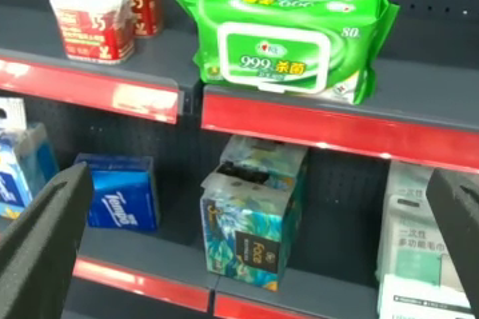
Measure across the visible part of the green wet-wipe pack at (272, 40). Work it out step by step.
Actual size ≈ 18.2 cm
Edge pixels: (198, 36), (381, 48)
Size in pixels = √((381 − 198)² + (48 − 36)²) = 183 px
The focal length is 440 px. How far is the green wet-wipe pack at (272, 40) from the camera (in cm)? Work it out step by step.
Depth = focal length × actual size / size in pixels = 440 × 18.2 / 183 = 43.8 cm
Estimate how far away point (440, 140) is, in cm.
44.4
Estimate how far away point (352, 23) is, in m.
0.405
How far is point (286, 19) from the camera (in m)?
0.416
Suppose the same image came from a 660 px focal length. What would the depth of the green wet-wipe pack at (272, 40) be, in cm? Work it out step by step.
Depth = focal length × actual size / size in pixels = 660 × 18.2 / 183 = 65.6 cm
